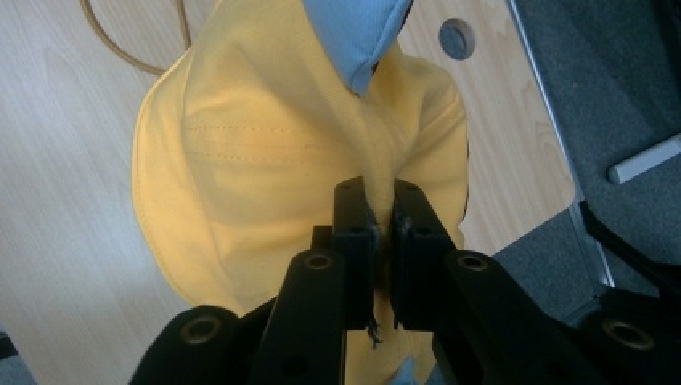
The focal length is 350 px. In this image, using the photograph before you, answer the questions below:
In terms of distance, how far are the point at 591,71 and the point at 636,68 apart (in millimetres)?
218

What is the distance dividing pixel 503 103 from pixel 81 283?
18.91 inches

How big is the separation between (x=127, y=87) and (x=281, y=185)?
0.863 feet

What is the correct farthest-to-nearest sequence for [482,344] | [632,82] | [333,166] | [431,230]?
[632,82]
[333,166]
[431,230]
[482,344]

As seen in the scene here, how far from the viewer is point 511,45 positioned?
42.7cm

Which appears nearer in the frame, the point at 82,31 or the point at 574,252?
the point at 82,31

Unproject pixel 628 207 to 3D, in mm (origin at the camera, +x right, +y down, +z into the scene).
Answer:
(1068, 58, 1281)

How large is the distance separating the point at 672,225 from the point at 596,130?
1.679ft

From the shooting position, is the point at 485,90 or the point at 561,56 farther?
the point at 561,56

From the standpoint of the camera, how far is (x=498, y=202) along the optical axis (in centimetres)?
42.1

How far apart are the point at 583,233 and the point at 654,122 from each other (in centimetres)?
54.2

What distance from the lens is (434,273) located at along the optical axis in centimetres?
7.9

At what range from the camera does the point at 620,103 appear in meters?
1.270

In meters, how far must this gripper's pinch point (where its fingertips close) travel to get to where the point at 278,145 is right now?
0.045

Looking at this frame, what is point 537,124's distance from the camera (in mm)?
437

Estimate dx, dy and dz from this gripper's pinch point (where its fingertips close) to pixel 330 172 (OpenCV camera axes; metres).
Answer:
(-0.012, -0.014, 0.014)

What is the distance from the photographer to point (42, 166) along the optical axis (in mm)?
295

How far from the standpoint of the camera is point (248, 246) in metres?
0.147

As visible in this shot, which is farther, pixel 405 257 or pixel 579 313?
pixel 579 313

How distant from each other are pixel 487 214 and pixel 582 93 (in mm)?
1119

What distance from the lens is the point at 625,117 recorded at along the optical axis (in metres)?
1.276

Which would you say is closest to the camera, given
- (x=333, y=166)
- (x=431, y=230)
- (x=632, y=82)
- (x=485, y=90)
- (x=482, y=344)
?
(x=482, y=344)

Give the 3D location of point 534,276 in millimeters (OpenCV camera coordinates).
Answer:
(651, 284, 1164)

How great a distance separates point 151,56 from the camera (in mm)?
318

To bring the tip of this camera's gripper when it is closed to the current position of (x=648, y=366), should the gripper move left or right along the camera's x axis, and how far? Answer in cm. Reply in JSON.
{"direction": "right", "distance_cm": 3.6}

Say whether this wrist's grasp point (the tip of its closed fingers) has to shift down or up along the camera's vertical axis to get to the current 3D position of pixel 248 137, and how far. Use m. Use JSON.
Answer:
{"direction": "up", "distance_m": 0.028}

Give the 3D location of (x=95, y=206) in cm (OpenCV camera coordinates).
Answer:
(-21.5, 1.2, 30.6)
